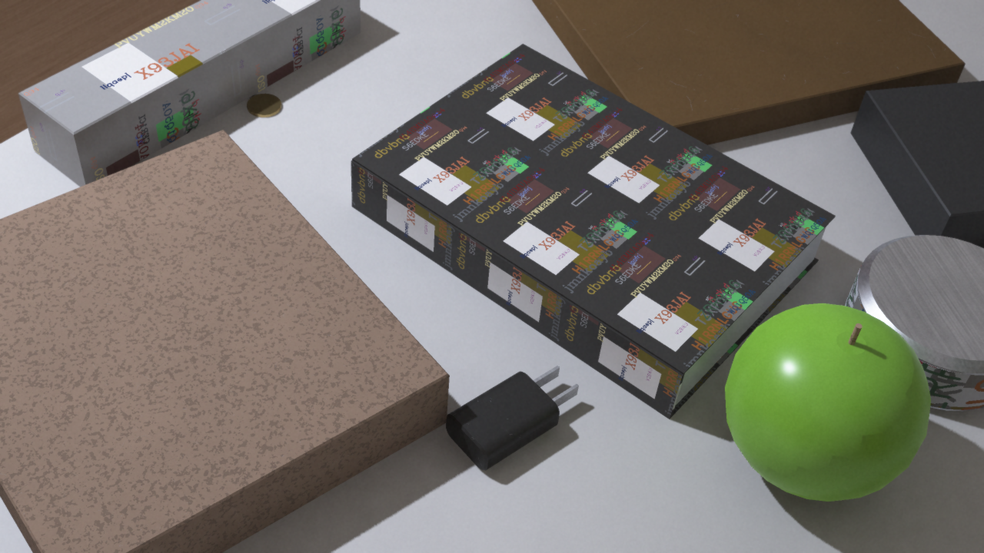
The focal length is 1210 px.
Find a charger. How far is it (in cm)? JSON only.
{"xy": [506, 418], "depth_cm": 50.8}
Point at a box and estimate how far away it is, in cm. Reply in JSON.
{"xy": [175, 79], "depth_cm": 61.2}
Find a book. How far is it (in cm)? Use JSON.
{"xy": [592, 222], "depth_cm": 57.0}
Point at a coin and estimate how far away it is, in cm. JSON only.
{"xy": [264, 105], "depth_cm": 65.8}
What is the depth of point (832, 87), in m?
0.674
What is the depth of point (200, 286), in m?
0.522
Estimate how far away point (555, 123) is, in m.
0.618
